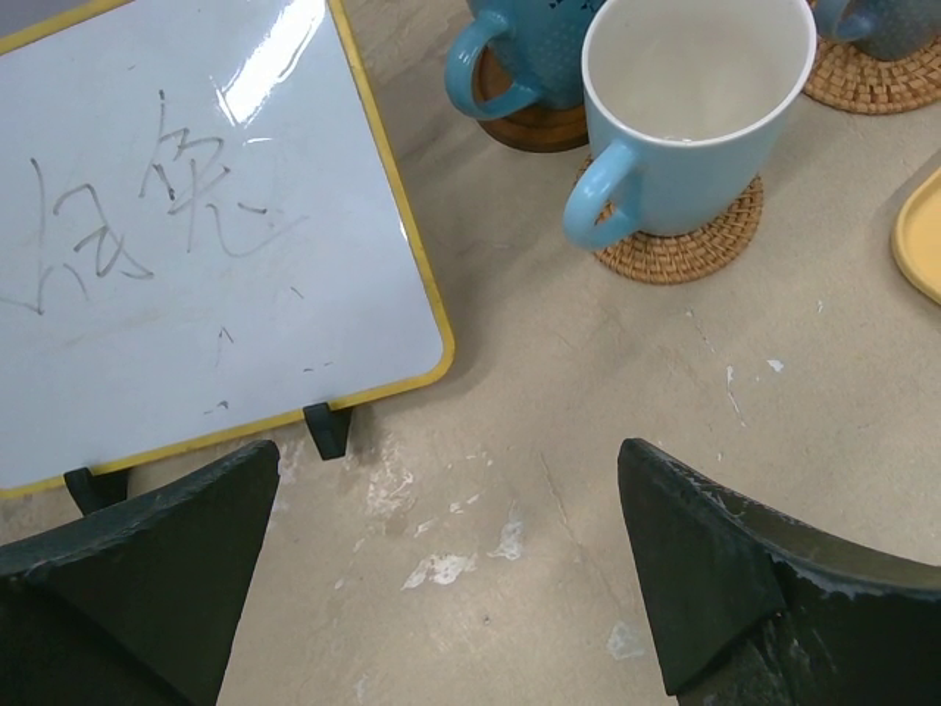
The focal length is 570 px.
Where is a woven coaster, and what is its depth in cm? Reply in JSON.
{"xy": [691, 256], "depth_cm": 30.0}
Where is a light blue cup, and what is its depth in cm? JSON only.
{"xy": [694, 81], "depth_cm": 26.6}
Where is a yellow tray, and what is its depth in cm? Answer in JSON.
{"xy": [916, 239], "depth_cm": 27.7}
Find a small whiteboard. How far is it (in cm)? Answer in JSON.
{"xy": [213, 265], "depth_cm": 28.4}
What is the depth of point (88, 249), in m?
0.285
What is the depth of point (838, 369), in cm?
27.5
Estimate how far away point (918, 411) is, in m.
0.262
